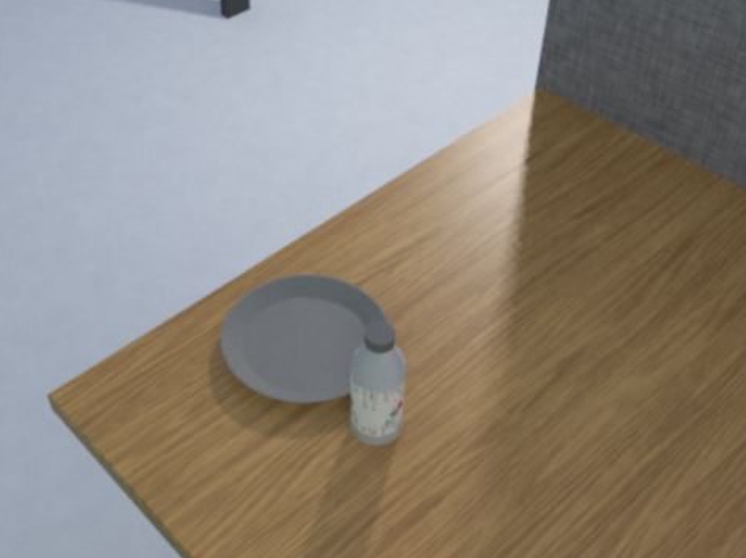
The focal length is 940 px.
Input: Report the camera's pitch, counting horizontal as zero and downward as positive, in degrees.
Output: 45°
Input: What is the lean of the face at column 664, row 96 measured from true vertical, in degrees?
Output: 0°
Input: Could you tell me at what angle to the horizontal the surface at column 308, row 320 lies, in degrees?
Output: 0°
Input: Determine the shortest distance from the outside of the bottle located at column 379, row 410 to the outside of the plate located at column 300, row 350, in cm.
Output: 1.0 centimeters
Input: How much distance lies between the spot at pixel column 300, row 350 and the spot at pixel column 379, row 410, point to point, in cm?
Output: 16.0 centimeters
